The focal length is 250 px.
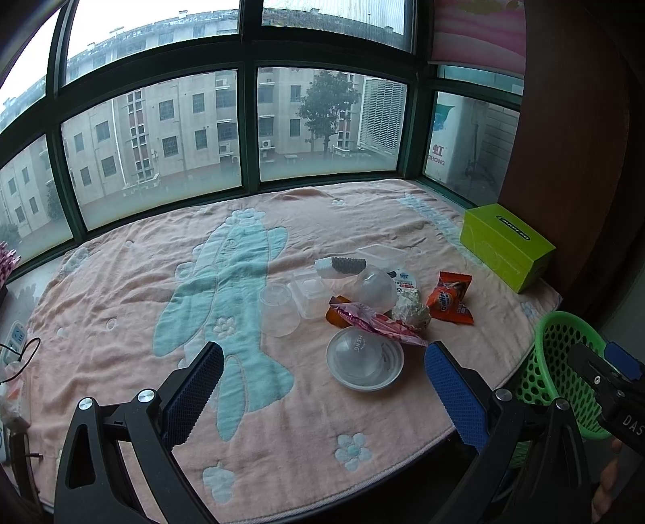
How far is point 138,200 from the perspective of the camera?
0.59 meters

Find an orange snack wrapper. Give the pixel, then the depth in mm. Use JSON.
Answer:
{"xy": [449, 298], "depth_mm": 348}

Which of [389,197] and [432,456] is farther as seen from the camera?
[389,197]

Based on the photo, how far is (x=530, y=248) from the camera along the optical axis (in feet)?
1.22

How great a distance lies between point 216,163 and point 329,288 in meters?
0.54

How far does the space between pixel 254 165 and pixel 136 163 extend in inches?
14.84

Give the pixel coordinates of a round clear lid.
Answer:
(365, 358)

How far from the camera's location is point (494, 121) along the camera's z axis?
35.06 inches

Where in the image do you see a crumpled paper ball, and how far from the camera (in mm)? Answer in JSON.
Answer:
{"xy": [411, 310], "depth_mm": 301}

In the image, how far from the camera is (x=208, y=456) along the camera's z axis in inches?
7.59

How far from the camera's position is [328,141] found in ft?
2.48

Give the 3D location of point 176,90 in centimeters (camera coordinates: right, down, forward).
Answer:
(-39.9, -50.4, 45.1)

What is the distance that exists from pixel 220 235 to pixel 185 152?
0.32m

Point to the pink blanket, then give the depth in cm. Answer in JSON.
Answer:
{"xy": [121, 306], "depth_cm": 34.2}

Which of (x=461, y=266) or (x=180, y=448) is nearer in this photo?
(x=180, y=448)

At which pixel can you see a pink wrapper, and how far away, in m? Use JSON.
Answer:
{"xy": [375, 320], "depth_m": 0.303}

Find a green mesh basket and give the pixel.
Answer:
(564,362)

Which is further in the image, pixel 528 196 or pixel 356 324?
pixel 528 196

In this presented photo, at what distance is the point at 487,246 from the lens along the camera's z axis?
459 millimetres

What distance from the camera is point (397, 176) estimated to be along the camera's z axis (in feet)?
3.02

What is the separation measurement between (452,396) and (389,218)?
58.6 centimetres

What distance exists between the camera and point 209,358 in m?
0.09

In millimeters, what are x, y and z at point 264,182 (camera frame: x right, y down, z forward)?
(-185, -296, 747)
